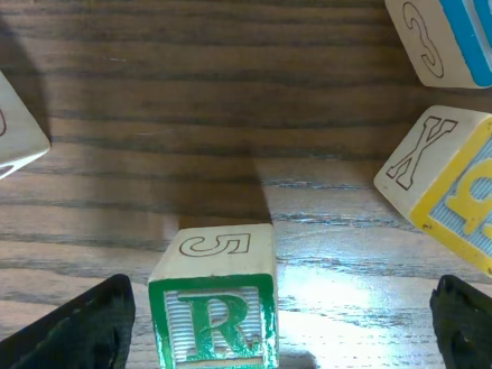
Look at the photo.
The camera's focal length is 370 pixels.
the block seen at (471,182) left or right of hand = right
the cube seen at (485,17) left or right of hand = right
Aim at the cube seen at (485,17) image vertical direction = up
